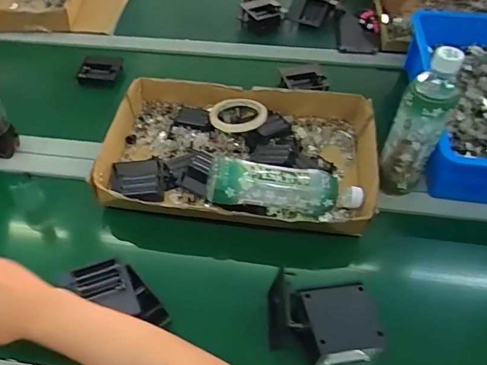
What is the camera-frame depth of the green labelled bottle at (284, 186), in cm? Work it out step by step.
Edge pixels: (208, 177), (363, 199)
Real size parallel to the image plane ≈ 22.4 cm
Size in the image = √((363 − 208)² + (199 − 177)²) = 157 px
Focal length ≈ 440 px
Distance = focal length × real size / size in the image = 440 × 22.4 / 157 = 62.8 cm
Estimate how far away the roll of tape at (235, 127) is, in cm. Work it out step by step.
Edge pixels: (208, 117), (267, 113)
Real size parallel to the image plane ≈ 10.0 cm
Size in the image = √((267 − 208)² + (117 − 113)²) = 59 px
Distance = focal length × real size / size in the image = 440 × 10.0 / 59 = 74.6 cm
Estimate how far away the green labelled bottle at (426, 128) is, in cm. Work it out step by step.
Edge pixels: (450, 46), (393, 195)
Real size parallel to the image plane ≈ 21.3 cm
Size in the image = √((450 − 393)² + (195 − 46)²) = 160 px
Distance = focal length × real size / size in the image = 440 × 21.3 / 160 = 58.6 cm
